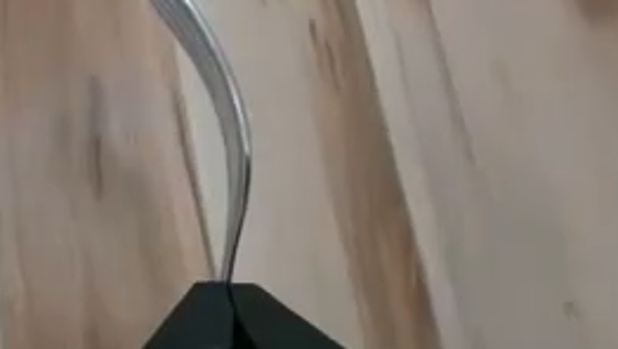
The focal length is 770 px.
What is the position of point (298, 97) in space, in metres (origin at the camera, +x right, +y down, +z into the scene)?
(-0.003, -0.017, 0.170)

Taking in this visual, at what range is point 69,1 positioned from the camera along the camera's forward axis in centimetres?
16.0

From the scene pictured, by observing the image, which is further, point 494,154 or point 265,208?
point 494,154

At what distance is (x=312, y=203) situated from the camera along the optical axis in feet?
0.54

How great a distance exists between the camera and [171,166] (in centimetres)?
15.7

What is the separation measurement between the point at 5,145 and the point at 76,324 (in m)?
0.04

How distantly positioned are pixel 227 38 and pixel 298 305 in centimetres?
6.0

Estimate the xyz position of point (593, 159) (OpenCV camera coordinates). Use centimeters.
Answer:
(6.3, -0.3, 18.9)

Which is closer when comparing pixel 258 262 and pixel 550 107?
pixel 258 262

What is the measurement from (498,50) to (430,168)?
0.118 ft

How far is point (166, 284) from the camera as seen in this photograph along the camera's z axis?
0.490ft

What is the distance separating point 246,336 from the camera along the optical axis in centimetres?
8.6

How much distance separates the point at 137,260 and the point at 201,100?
0.124ft

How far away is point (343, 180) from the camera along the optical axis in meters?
0.17

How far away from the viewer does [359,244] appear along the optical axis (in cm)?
16.5

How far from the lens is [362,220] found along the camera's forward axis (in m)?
0.17

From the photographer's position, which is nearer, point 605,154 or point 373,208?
point 373,208

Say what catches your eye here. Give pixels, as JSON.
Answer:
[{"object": "silver fork", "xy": [211, 55]}]
